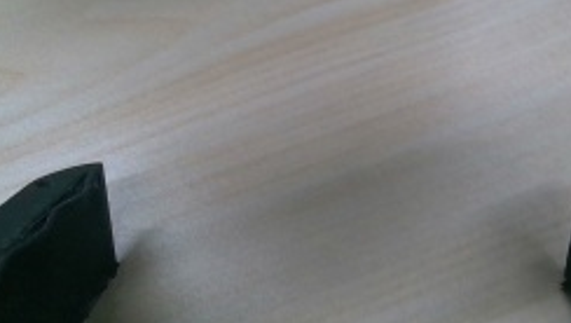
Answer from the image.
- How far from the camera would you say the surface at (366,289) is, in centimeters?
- 9.6 centimeters
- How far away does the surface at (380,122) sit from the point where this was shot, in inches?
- 4.4 inches
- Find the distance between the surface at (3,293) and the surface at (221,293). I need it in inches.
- 1.7 inches
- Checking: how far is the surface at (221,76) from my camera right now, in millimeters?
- 119 millimeters
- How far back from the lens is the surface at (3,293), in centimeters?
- 6.1 centimeters
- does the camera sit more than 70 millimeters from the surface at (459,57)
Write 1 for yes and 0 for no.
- 1
